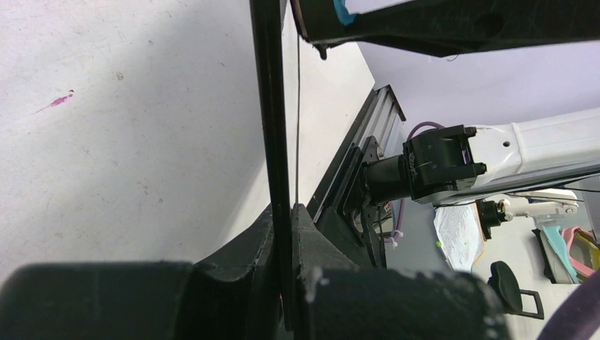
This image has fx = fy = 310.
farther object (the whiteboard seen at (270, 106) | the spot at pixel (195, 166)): The spot at pixel (195, 166)
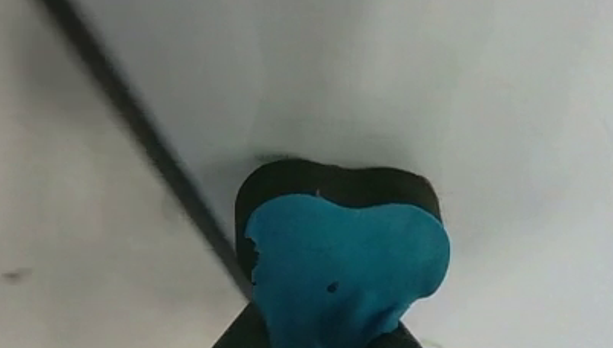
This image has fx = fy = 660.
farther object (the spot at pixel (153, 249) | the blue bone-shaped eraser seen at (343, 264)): The spot at pixel (153, 249)
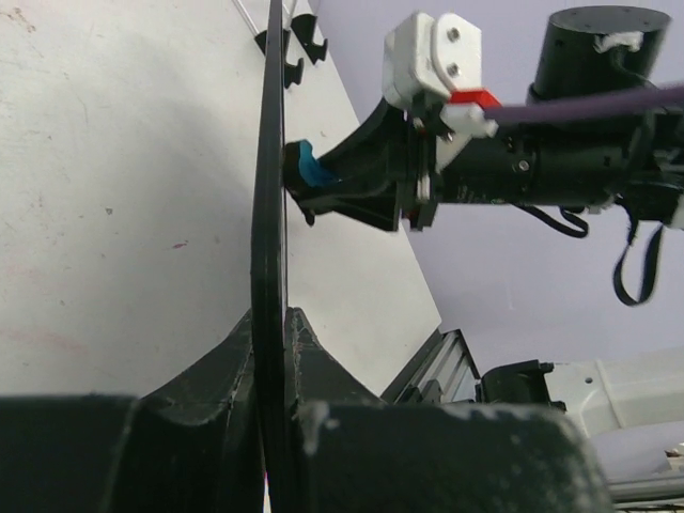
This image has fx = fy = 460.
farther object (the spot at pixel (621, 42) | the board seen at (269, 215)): The spot at pixel (621, 42)
